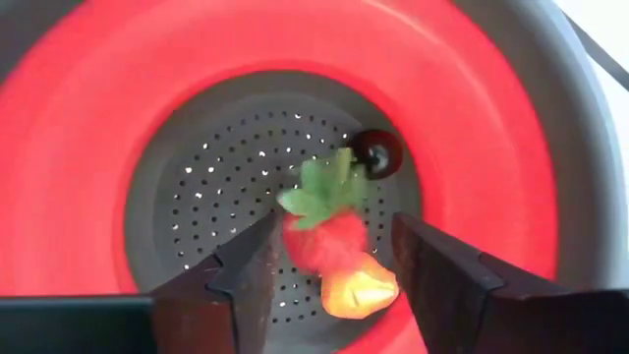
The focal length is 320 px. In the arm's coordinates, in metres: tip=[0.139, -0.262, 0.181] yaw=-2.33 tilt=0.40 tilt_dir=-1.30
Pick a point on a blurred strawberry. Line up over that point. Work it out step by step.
Blurred strawberry: at (329, 241)
Going straight down, the gripper lands at: (319, 215)
Error right in the image ≈ 0.003 m
Error up in the image ≈ -0.011 m
Image right, in the arm's axes = (cos(yaw), sin(yaw)) = (cos(-2.33), sin(-2.33)) = (-0.688, -0.725)
Image up, in the arm's axes = (-sin(yaw), cos(yaw)) = (0.725, -0.688)
Move = error right × image right + error up × image up = 0.003 × (-0.688, -0.725) + (-0.011) × (0.725, -0.688) = (-0.010, 0.005) m
New position = tip + move = (0.139, -0.262) + (-0.010, 0.005) = (0.129, -0.257) m
Distance to move = √((-0.010)² + 0.005²) = 0.011 m
Lined up to begin with (within 0.02 m)? 0.011 < 0.02, so yes
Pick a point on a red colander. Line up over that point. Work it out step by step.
Red colander: at (148, 98)
Going straight down, the gripper lands at: (319, 215)
Error right in the image ≈ -0.065 m
Error up in the image ≈ 0.044 m
Image right, in the arm's axes = (cos(yaw), sin(yaw)) = (cos(-2.33), sin(-2.33)) = (-0.688, -0.725)
Image up, in the arm's axes = (-sin(yaw), cos(yaw)) = (0.725, -0.688)
Move = error right × image right + error up × image up = -0.065 × (-0.688, -0.725) + 0.044 × (0.725, -0.688) = (0.077, 0.017) m
New position = tip + move = (0.139, -0.262) + (0.077, 0.017) = (0.216, -0.245) m
Distance to move = √(0.077² + 0.017²) = 0.079 m
Lined up to begin with (within 0.02 m)? 0.079 ≥ 0.02, so no
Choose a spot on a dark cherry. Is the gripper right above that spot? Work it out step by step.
Dark cherry: at (378, 151)
Going straight down, the gripper lands at: (319, 215)
Error right in the image ≈ 0.029 m
Error up in the image ≈ 0.029 m
Image right, in the arm's axes = (cos(yaw), sin(yaw)) = (cos(-2.33), sin(-2.33)) = (-0.688, -0.725)
Image up, in the arm's axes = (-sin(yaw), cos(yaw)) = (0.725, -0.688)
Move = error right × image right + error up × image up = 0.029 × (-0.688, -0.725) + 0.029 × (0.725, -0.688) = (0.001, -0.041) m
New position = tip + move = (0.139, -0.262) + (0.001, -0.041) = (0.140, -0.303) m
Distance to move = √(0.001² + (-0.041)²) = 0.041 m
Lined up (within 0.02 m)? 0.041 ≥ 0.02, so no
